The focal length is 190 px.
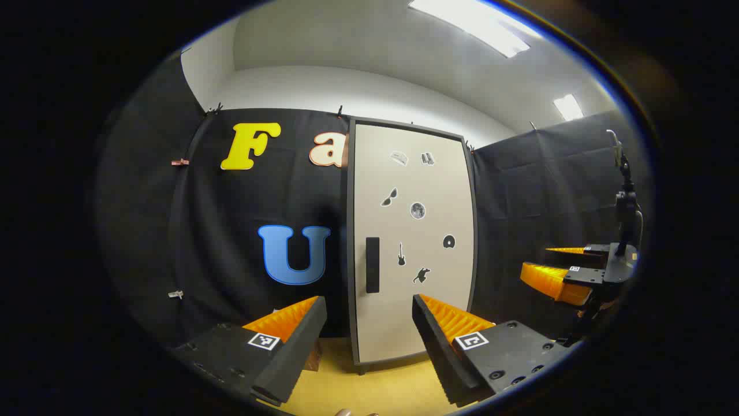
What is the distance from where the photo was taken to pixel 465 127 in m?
1.339

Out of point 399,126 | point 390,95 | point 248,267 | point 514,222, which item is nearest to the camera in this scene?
point 399,126

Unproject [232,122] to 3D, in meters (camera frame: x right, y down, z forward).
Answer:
(-0.752, -0.561, 0.706)

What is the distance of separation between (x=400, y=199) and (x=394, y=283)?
0.808 ft

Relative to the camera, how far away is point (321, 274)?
777 mm

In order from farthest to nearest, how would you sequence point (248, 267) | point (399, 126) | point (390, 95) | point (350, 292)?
point (390, 95)
point (248, 267)
point (399, 126)
point (350, 292)

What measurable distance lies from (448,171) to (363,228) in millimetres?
330

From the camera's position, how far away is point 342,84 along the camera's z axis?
1082mm

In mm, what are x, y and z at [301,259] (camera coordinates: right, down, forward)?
(-297, 245, 757)

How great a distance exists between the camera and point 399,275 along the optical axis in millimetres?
435

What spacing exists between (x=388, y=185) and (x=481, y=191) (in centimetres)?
108.1

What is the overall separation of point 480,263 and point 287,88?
1953mm

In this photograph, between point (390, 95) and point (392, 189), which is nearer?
point (392, 189)

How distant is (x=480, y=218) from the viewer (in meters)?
1.184

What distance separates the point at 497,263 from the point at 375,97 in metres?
1.624

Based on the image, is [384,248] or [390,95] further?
[390,95]

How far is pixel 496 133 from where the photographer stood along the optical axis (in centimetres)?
151.9

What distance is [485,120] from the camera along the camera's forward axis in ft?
4.916

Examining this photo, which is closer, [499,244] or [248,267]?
[248,267]

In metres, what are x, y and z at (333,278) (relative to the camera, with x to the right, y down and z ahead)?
(-0.157, 0.352, 0.793)

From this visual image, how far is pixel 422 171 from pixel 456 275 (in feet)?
1.190

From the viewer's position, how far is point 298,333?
0.269ft

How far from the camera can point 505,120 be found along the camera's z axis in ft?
4.875
